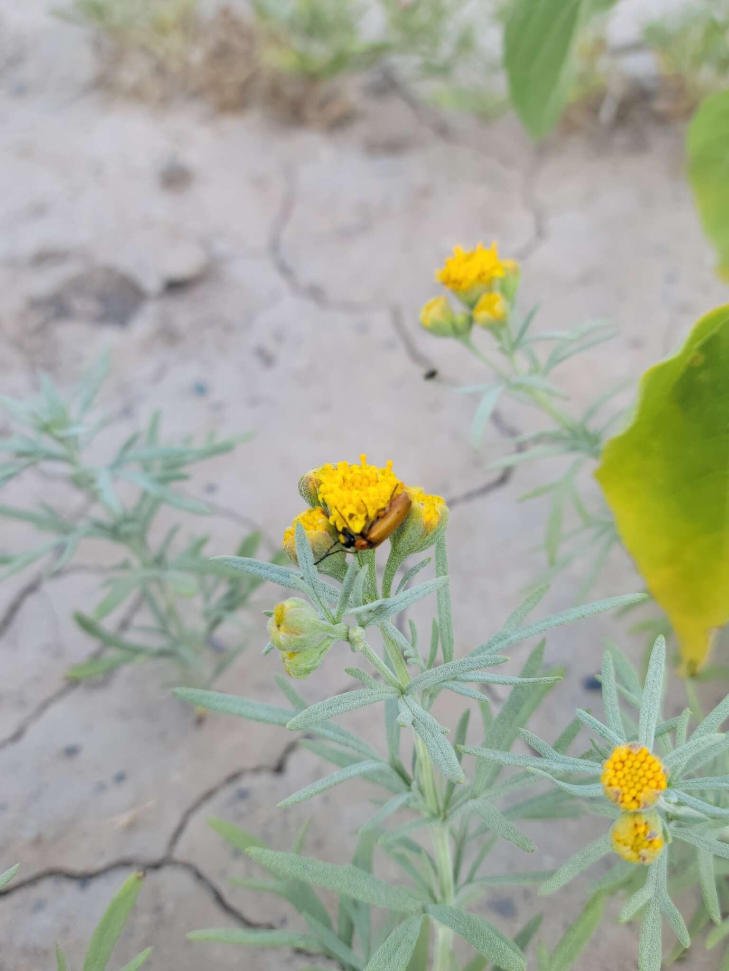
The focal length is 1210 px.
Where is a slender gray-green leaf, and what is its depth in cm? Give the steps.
Position in the image: (336, 880)
Edges: (247, 851), (420, 905)
Size in pixels = √((420 − 247)² + (905 − 851)²) = 181 px
Actual size ≈ 2.5 cm
Distance from the camera = focal length × actual size ÷ size in pixels = 1210 × 2.5 ÷ 181 = 16.7 cm
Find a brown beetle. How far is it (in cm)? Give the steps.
Position in the image: (373, 528)
Edges: (317, 564), (411, 502)
Size in pixels = √((411 − 317)² + (564 − 502)²) = 113 px
Actual size ≈ 1.4 cm
Distance from the camera = focal length × actual size ÷ size in pixels = 1210 × 1.4 ÷ 113 = 15.0 cm
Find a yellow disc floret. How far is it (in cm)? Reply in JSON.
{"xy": [356, 493], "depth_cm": 14.8}
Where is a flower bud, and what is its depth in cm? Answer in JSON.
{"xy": [301, 627], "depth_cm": 14.5}
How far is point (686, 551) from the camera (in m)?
0.19
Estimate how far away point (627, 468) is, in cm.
19.0
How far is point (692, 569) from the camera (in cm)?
19.3
